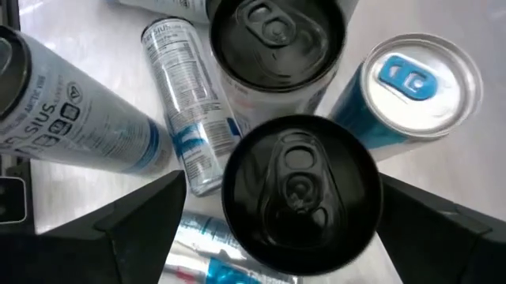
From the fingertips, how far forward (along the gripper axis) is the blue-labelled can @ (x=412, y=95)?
1.8 cm.
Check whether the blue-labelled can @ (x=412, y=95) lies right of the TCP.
Yes.
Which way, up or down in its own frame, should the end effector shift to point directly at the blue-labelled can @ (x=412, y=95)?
Up.
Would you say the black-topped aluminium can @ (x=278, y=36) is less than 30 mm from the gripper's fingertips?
No.
